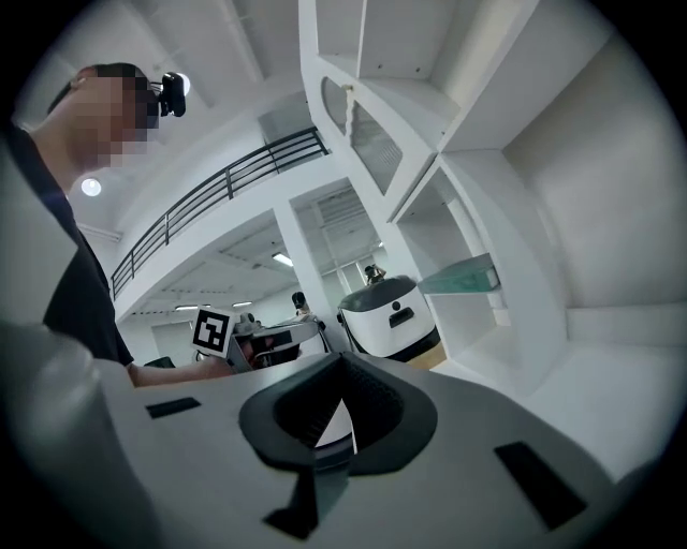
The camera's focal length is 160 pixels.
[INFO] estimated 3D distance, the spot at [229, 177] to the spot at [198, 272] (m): 1.96
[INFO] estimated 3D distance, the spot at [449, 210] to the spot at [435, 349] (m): 0.66
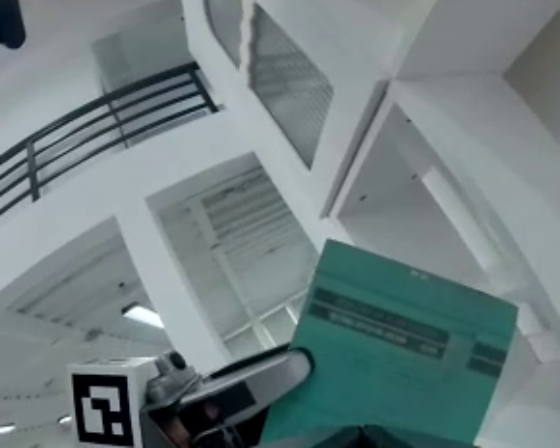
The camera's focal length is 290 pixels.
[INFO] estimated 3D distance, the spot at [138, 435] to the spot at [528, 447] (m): 0.48
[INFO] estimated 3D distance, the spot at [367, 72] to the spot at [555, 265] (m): 0.27
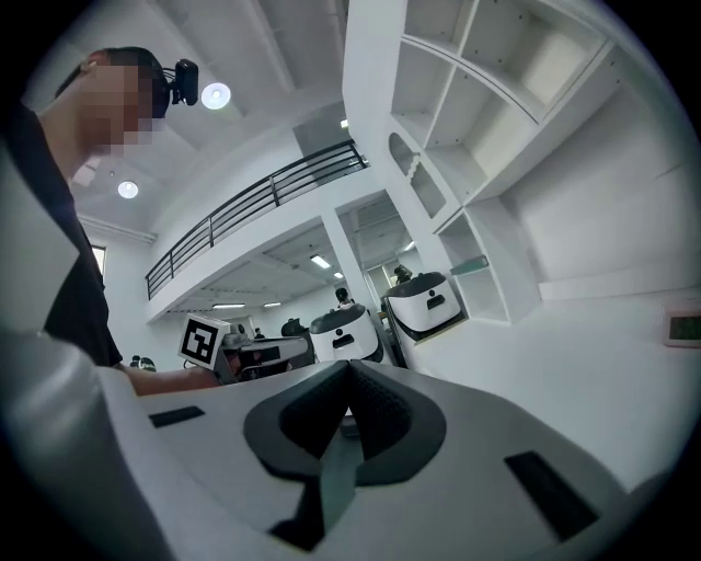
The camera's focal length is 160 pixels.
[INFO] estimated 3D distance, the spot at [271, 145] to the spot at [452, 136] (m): 3.78
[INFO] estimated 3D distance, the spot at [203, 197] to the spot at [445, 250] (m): 4.64
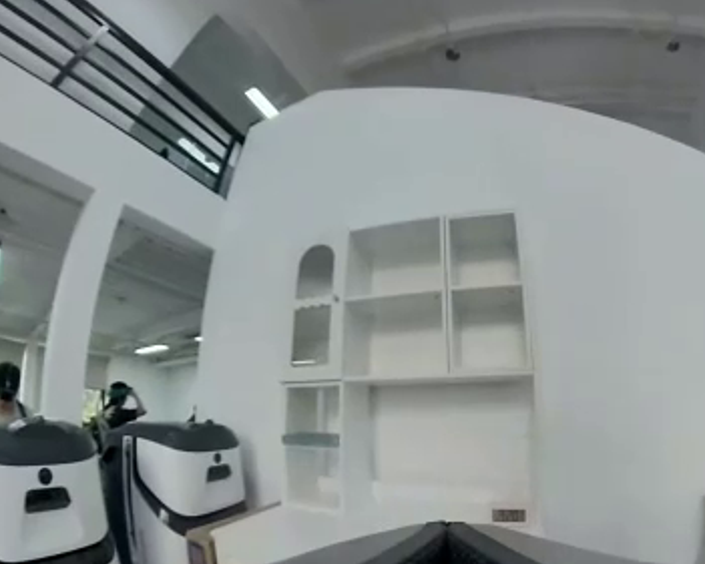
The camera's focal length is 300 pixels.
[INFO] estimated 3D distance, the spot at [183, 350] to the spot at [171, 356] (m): 0.31
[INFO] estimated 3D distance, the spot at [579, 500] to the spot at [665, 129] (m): 2.83
